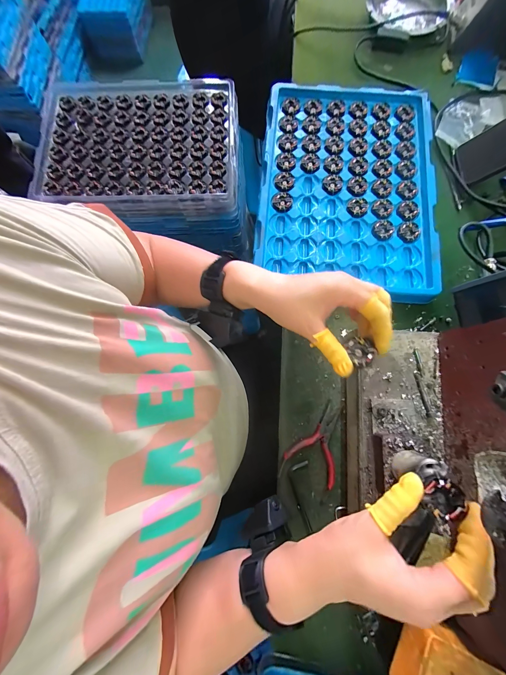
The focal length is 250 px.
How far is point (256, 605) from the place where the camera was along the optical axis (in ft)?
0.732

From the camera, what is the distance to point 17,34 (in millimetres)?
1150

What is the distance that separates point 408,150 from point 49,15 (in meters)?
2.384

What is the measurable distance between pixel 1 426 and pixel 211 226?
18.07 inches

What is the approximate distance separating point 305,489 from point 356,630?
6.47 inches

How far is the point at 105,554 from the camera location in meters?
0.179

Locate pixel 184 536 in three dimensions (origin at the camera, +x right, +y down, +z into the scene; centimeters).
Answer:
(-6.6, 19.1, 23.5)

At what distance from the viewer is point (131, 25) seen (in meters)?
1.534

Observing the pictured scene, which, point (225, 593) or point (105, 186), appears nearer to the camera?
point (225, 593)

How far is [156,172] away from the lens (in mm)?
461

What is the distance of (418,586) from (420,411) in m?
0.172

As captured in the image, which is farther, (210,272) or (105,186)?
(105,186)

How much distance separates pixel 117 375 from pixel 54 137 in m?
0.586

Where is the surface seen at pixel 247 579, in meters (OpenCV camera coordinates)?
(-0.006, 0.232, 0.236)

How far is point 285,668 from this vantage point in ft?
0.883

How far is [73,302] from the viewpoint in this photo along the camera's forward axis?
0.186 meters

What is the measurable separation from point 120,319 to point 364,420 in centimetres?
28.4

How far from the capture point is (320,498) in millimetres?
315

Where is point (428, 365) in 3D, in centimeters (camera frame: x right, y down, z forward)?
(21.8, 3.5, 30.5)

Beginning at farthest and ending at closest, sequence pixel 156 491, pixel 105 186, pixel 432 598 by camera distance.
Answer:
pixel 105 186 → pixel 156 491 → pixel 432 598

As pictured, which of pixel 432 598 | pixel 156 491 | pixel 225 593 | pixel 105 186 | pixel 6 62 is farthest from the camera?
pixel 6 62

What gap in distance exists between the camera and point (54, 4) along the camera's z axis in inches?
62.31

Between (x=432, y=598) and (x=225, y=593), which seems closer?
(x=432, y=598)
